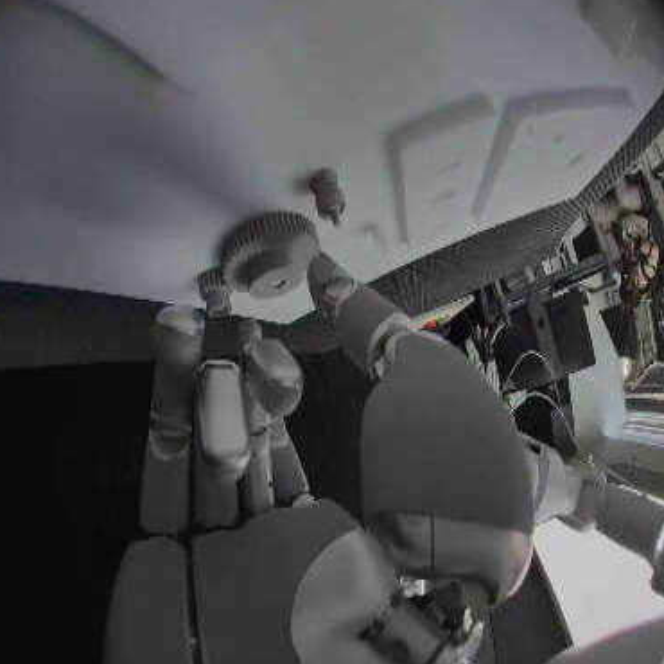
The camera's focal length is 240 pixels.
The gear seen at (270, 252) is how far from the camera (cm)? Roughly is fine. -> 12 centimeters
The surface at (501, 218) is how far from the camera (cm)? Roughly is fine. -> 21 centimeters
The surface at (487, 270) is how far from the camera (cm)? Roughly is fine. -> 42 centimeters
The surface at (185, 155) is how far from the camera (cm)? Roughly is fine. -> 7 centimeters
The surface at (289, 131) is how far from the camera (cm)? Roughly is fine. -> 8 centimeters
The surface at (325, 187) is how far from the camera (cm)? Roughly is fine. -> 10 centimeters
